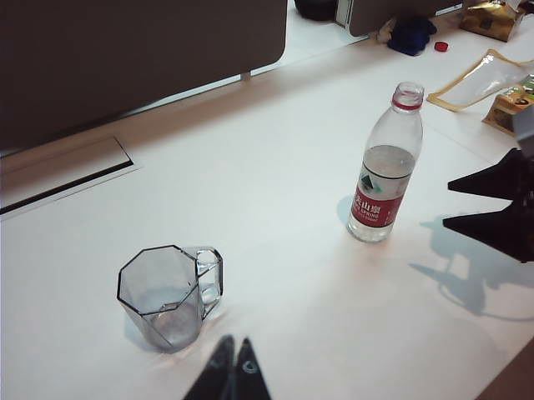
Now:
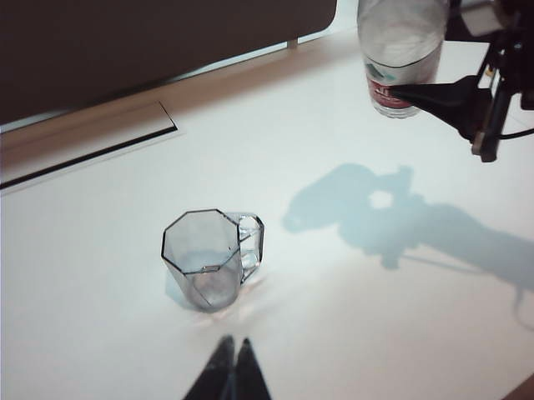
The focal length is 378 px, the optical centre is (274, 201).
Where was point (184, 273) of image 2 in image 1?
[142, 314]
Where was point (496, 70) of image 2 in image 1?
moved
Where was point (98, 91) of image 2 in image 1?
[48, 128]
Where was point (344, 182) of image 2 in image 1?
[301, 209]
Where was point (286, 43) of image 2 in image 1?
[240, 76]
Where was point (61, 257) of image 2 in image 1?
[10, 305]
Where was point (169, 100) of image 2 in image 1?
[124, 134]
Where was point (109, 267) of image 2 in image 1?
[63, 312]
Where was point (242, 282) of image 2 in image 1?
[203, 318]
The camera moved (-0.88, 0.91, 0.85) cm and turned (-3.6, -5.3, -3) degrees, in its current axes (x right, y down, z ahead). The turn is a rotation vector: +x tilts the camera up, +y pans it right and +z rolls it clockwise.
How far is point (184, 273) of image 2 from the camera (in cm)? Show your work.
Match in image 1: (142, 314)
Lens distortion: small
With the camera's turn undone = (142, 314) rotated by (3.6, 5.3, 3) degrees = (177, 280)
Parallax in x = 177 - 184 = -7 px, too small to triangulate
Estimated depth ~ 36.2 cm
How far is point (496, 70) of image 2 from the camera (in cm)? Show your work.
Match in image 1: it moved, so can't triangulate
Estimated depth ~ 28.7 cm
